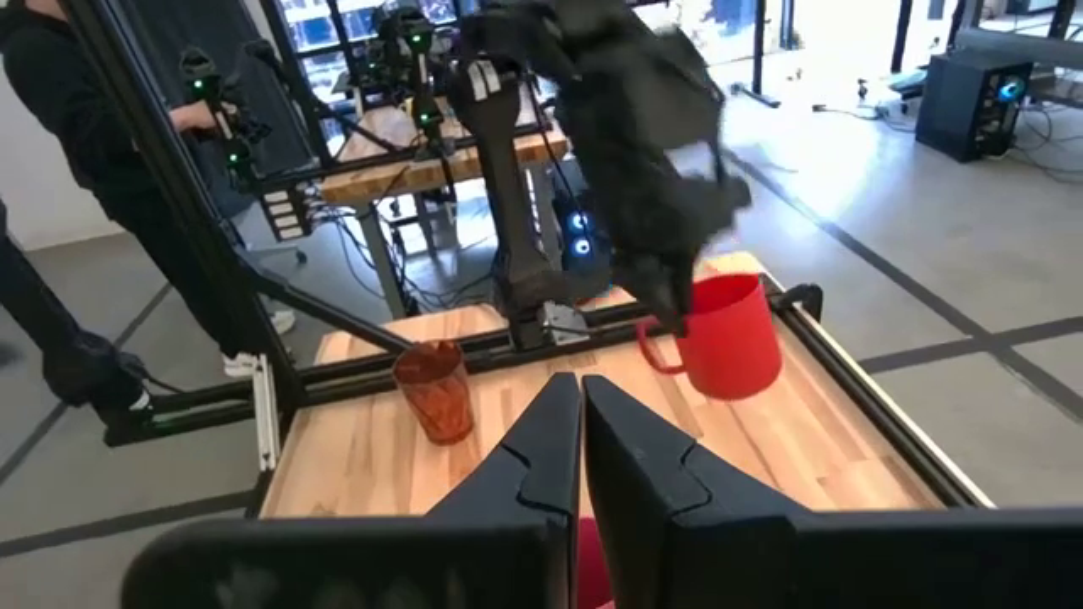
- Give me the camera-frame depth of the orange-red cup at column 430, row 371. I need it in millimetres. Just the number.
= 715
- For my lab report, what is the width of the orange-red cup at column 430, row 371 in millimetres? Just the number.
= 73
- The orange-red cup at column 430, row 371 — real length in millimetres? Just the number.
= 129
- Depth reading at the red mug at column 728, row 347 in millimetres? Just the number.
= 464
